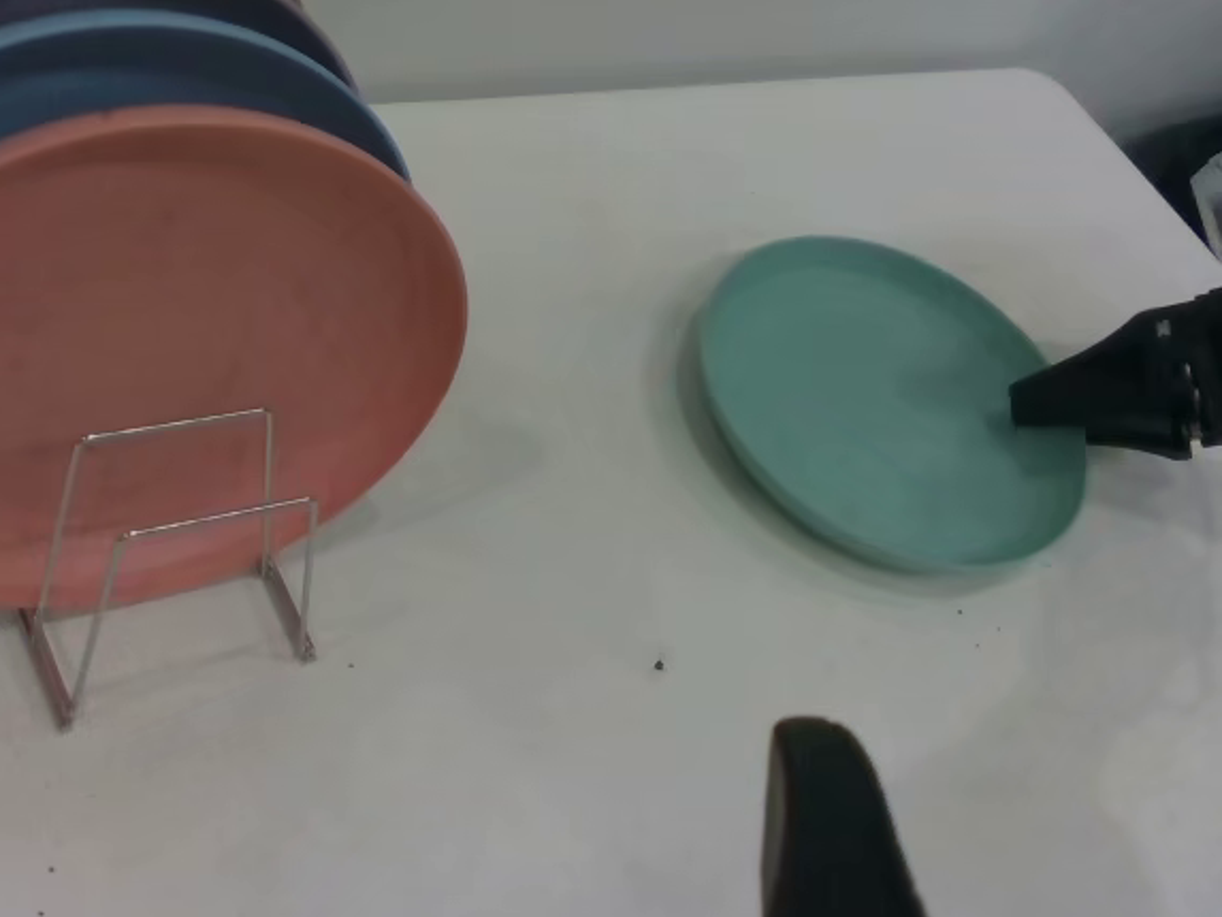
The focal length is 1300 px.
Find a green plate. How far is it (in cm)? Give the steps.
Position in the image: (860, 369)
Endpoints: (743, 260), (1034, 551)
Apparent span = sqrt((1034 - 743)**2 + (551 - 260)**2) = 412 px
Physical span ~ 19.7 cm
Depth = focal length * physical span / apparent span = 1300 * 19.7 / 412 = 62.2 cm
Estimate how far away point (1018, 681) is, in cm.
56.3
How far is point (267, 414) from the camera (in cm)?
44.2
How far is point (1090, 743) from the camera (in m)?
0.554
